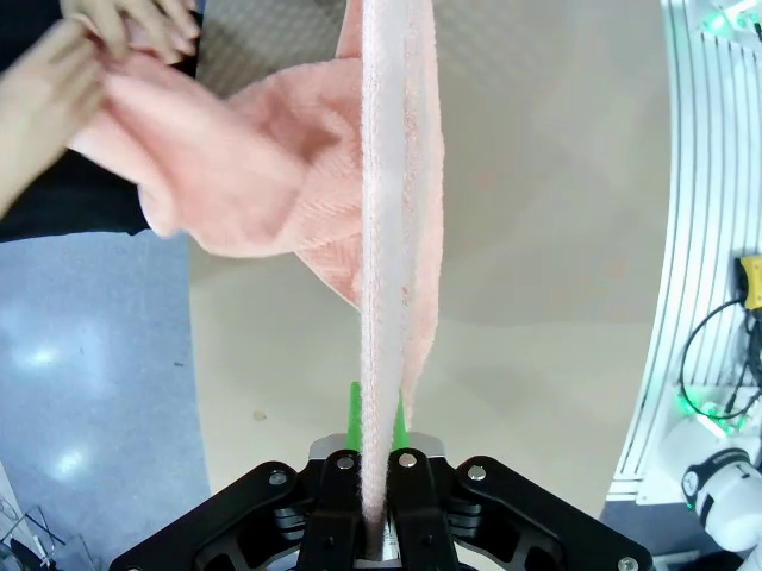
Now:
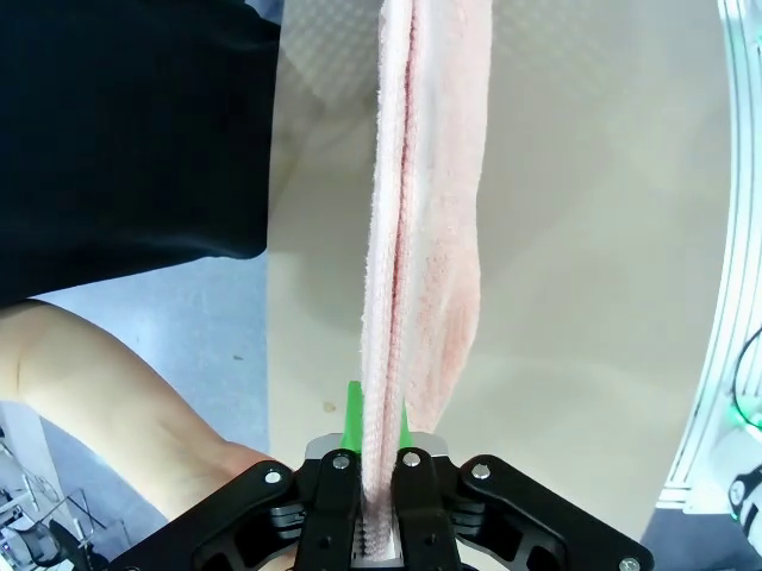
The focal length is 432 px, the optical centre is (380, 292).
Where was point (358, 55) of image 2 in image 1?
[277, 51]
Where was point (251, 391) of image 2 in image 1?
[195, 398]
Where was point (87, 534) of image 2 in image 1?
[48, 551]
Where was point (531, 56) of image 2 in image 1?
[456, 46]
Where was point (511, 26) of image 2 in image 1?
[435, 16]
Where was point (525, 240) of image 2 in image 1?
[451, 238]
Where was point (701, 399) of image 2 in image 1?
[647, 391]
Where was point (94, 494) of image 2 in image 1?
[51, 510]
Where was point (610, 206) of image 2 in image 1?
[540, 199]
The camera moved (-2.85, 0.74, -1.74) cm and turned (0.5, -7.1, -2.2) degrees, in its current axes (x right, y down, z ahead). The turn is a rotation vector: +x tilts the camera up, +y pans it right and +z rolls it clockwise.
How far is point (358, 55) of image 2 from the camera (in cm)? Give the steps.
Match in image 1: (277, 51)
Lens distortion: too large to triangulate
Estimated depth ≈ 49.3 cm
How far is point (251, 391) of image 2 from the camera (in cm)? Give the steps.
Match in image 1: (195, 398)
Lens distortion: too large to triangulate
Estimated depth ≈ 168.9 cm
